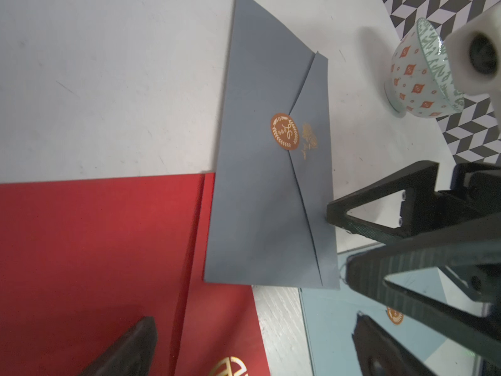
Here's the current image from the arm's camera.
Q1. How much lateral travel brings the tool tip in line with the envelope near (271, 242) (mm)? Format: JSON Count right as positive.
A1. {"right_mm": 19}

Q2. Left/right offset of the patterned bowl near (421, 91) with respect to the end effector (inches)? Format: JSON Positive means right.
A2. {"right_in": 8}

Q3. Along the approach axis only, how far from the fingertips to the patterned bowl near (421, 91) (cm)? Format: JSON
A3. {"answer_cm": 22}

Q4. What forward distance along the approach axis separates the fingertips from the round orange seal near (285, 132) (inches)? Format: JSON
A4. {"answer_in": 5}

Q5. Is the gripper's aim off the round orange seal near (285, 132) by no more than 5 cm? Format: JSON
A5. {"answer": false}

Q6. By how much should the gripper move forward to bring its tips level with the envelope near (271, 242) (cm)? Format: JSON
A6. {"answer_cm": 6}

